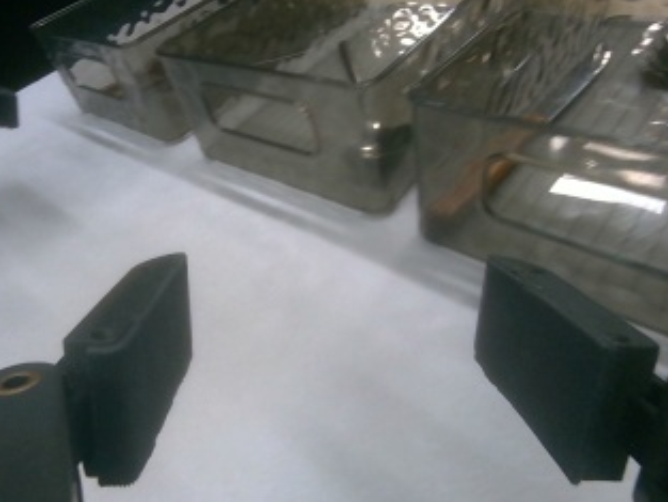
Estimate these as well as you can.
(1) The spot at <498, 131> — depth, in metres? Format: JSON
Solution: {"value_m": 0.164}
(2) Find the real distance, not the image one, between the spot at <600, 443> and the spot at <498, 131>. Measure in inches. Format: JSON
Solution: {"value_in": 4.5}
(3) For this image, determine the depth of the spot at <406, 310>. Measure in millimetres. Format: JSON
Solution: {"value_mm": 206}
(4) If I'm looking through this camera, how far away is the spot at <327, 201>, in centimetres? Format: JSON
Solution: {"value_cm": 26.4}
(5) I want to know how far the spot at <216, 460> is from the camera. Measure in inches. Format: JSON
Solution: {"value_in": 6.8}
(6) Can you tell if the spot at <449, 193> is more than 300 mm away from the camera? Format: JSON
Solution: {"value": false}
